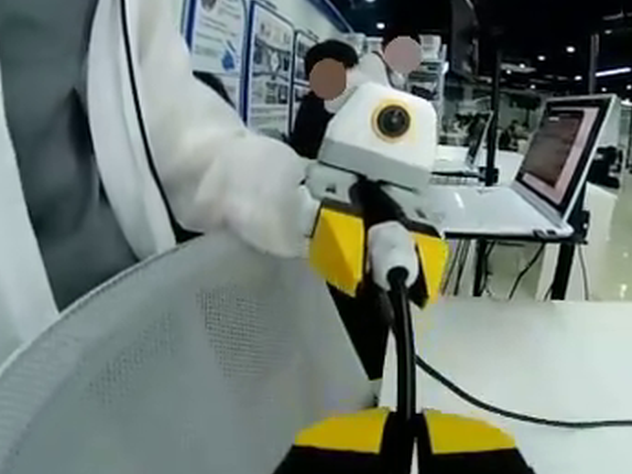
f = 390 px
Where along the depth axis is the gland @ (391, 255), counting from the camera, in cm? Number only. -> 15.6
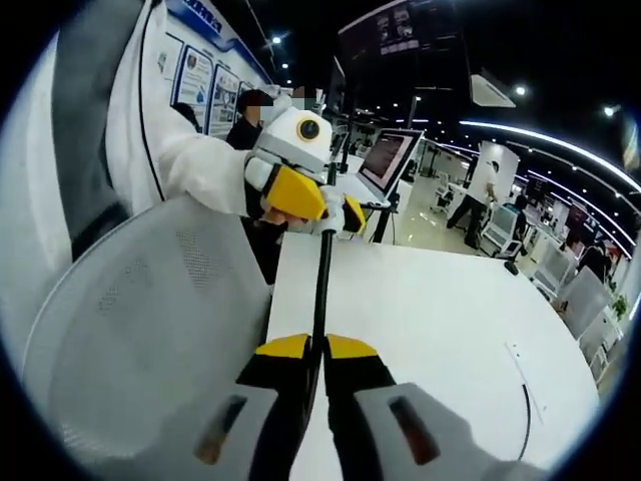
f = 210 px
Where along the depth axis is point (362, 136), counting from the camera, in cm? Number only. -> 463.6
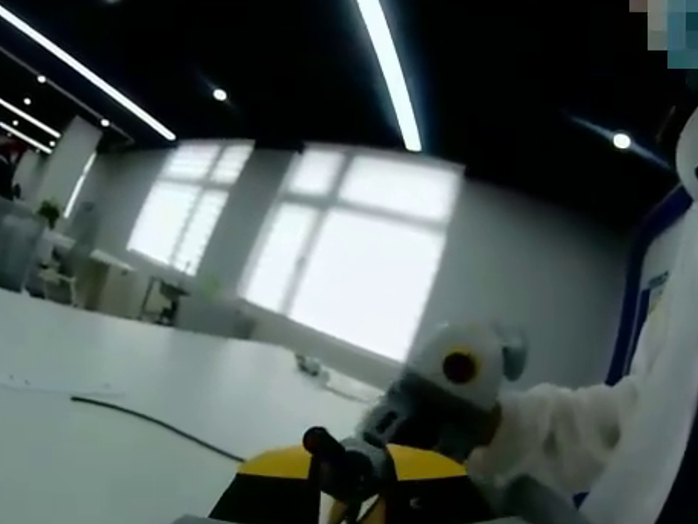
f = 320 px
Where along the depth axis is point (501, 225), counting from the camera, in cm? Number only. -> 239.3
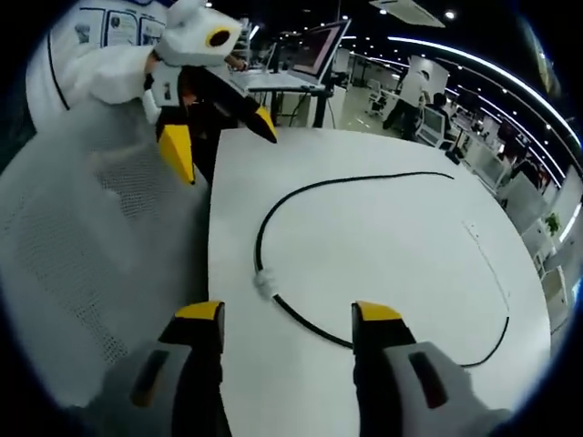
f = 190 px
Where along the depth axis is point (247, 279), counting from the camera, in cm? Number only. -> 21.7
